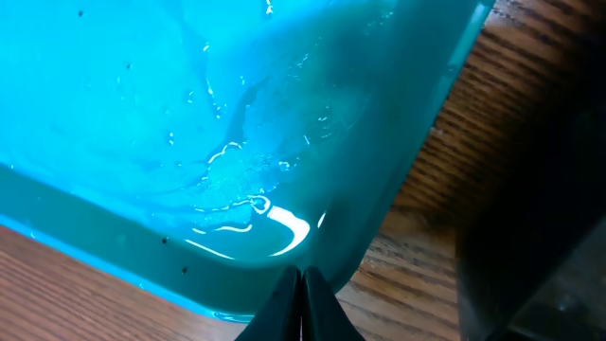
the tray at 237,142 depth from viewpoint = 102 mm.
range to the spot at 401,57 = 83 mm.
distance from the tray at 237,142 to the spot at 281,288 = 49 mm.
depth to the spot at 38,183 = 127 mm.
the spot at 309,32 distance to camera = 87 mm.
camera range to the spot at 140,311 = 141 mm.
